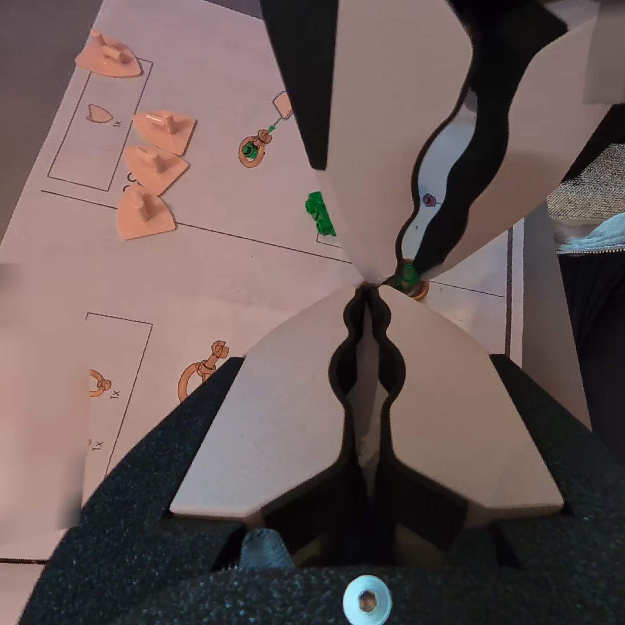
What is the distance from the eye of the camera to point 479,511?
0.060 m

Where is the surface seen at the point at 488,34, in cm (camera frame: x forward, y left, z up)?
(8.9, -4.0, 6.3)

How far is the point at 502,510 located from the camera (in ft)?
0.194

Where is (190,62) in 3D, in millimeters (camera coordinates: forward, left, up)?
(162, 44, 93)

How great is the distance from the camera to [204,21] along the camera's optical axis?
168 mm

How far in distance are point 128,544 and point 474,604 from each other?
4.9cm

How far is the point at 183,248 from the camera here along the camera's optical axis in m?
0.143

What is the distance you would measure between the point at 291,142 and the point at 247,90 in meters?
0.026

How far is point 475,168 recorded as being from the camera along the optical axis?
0.347 feet

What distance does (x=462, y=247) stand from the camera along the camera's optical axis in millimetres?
118

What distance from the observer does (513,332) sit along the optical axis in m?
0.151

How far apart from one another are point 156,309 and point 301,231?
5.5 cm

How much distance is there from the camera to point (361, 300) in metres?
0.119

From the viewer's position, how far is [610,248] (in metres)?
0.220

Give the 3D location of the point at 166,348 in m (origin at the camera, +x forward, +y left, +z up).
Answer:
(0.133, 0.043, -0.011)
